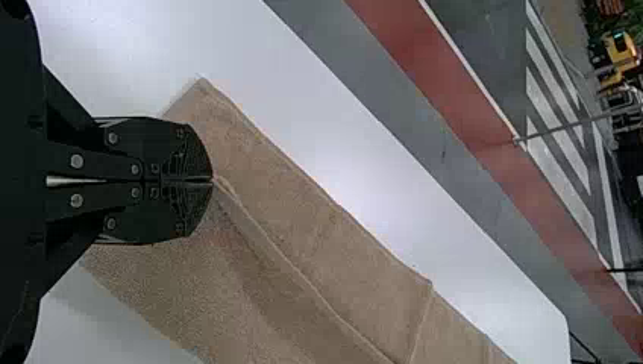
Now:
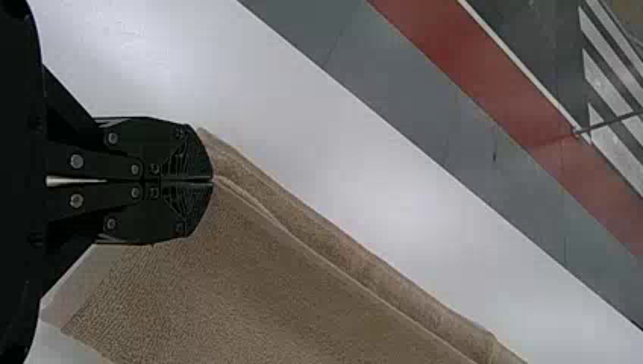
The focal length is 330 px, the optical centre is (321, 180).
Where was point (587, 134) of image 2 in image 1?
[524, 142]
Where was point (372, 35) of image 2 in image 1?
[341, 27]
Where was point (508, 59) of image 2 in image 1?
[463, 67]
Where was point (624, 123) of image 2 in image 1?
[553, 136]
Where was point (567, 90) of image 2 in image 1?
[511, 101]
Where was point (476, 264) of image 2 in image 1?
[421, 223]
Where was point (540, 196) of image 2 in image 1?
[480, 194]
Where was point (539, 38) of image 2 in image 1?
[490, 51]
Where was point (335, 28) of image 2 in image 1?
[307, 15]
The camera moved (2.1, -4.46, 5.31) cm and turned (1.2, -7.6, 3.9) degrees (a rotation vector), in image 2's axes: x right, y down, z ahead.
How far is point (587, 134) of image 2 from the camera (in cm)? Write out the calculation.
In image 1: (524, 142)
Lens distortion: small
Corrected for the turn = (524, 142) rotated by (-1.2, 7.6, -3.9) degrees = (586, 129)
Shift in y = 129 − 134 = -5 px, too small to triangulate
Depth ≈ 311.9 cm
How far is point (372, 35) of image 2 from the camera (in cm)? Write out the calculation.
In image 1: (341, 27)
Lens distortion: small
Corrected for the turn = (341, 27) rotated by (-1.2, 7.6, -3.9) degrees = (375, 31)
Shift in y = 31 − 35 = -4 px, too small to triangulate
Depth ≈ 177.4 cm
